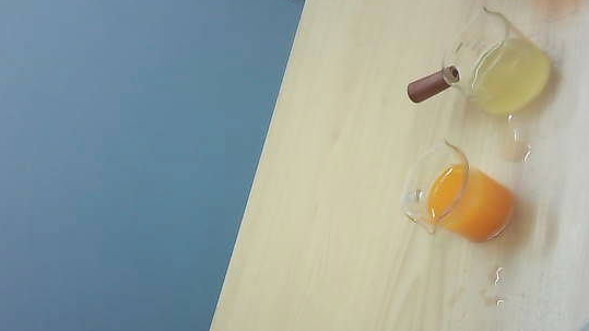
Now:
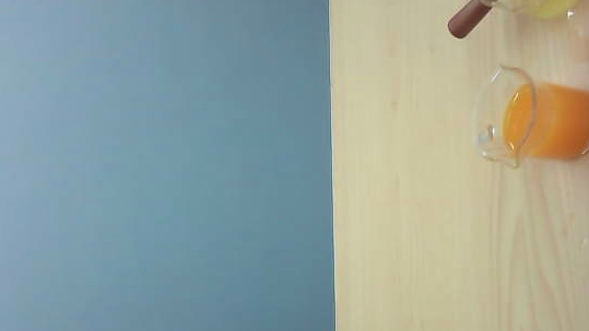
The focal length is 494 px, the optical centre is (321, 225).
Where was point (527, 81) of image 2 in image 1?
[463, 161]
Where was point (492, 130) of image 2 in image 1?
[419, 193]
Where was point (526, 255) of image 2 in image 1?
[414, 312]
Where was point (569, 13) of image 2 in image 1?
[510, 116]
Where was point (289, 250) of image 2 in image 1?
[179, 239]
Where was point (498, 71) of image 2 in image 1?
[440, 144]
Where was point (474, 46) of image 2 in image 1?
[422, 113]
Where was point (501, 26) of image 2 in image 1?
[451, 105]
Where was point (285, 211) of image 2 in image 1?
[188, 199]
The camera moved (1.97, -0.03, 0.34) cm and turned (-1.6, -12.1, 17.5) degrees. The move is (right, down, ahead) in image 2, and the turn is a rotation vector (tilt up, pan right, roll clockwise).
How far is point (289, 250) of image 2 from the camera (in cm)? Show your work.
Same point in image 1: (179, 239)
Lens distortion: small
Corrected for the turn = (179, 239) rotated by (1.6, 12.1, -17.5) degrees = (294, 250)
Parallax in x = 294 − 289 = 5 px, too small to triangulate
Estimated depth ≈ 156.1 cm
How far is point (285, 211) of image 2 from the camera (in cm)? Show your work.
Same point in image 1: (188, 199)
Lens distortion: small
Corrected for the turn = (188, 199) rotated by (1.6, 12.1, -17.5) degrees = (290, 211)
Parallax in x = 290 − 285 = 5 px, too small to triangulate
Estimated depth ≈ 158.0 cm
